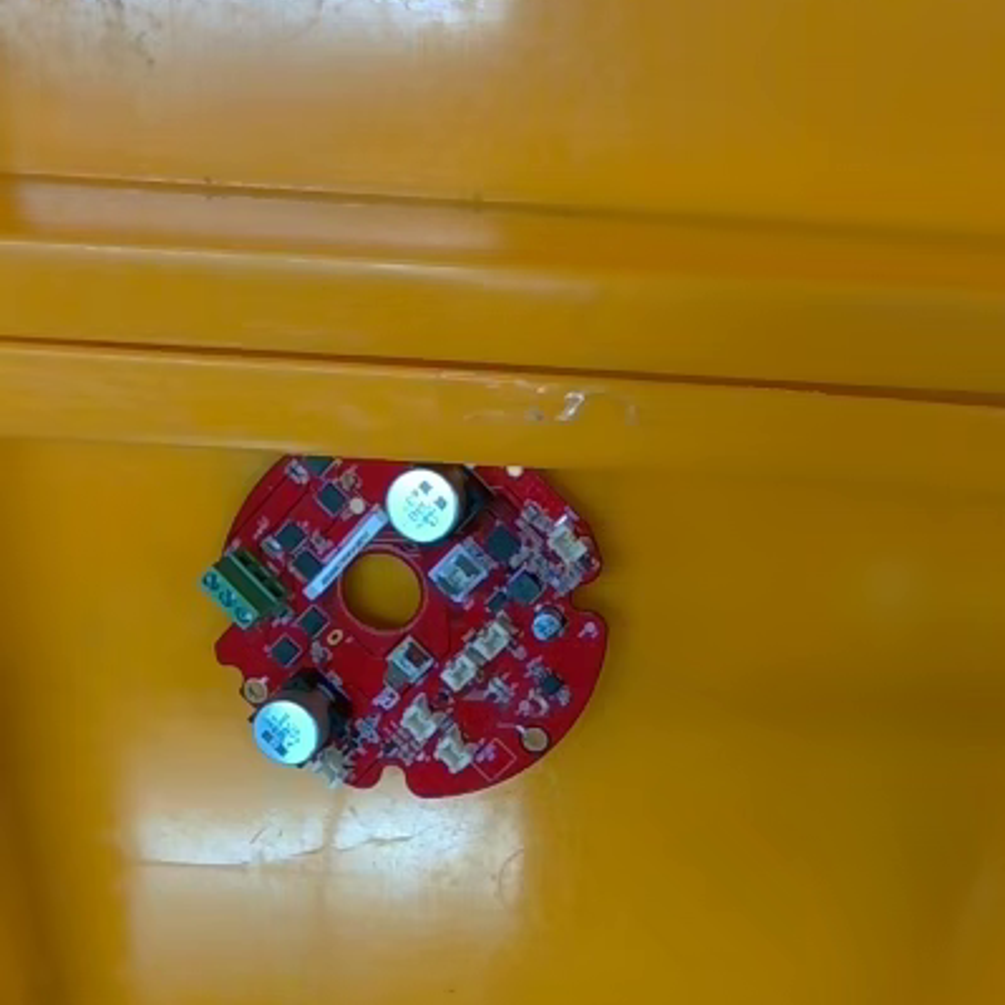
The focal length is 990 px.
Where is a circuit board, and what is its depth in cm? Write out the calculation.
Pixel: (497, 656)
Edge pixels: (230, 617), (605, 641)
Size in the image = sqrt((605 - 230)**2 + (641 - 617)**2) = 376 px
Real size ~ 8.5 cm
Distance from the camera = focal length * real size / size in the image = 990 * 8.5 / 376 = 22.4 cm
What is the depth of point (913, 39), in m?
0.189
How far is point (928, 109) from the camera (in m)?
0.194
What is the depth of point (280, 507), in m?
0.226
